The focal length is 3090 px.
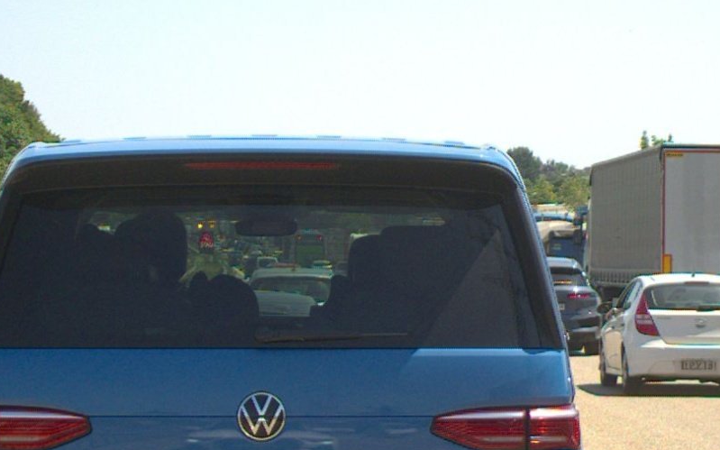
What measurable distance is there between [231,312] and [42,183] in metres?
0.63

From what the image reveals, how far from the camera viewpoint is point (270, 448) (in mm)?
8353

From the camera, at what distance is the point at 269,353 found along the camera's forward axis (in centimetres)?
840

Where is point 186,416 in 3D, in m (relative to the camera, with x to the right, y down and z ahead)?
(-0.47, 0.51, 8.33)

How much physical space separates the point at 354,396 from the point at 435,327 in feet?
1.13

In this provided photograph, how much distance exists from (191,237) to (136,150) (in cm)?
45

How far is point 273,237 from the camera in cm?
846

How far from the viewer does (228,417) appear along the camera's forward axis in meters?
8.28

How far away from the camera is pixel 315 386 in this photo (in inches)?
329

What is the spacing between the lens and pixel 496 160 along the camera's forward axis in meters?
8.69

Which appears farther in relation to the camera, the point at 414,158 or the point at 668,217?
the point at 668,217

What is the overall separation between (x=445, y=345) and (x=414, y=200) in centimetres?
41

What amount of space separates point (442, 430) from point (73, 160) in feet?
4.28

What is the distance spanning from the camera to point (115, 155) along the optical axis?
29.3 ft

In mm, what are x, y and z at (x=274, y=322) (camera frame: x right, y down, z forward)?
(-236, 265, 8455)

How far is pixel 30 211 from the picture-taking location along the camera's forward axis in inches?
334

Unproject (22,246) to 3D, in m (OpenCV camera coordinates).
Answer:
(-0.93, 0.06, 8.49)

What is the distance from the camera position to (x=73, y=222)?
8.47 metres

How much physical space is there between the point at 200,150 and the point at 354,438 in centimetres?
101
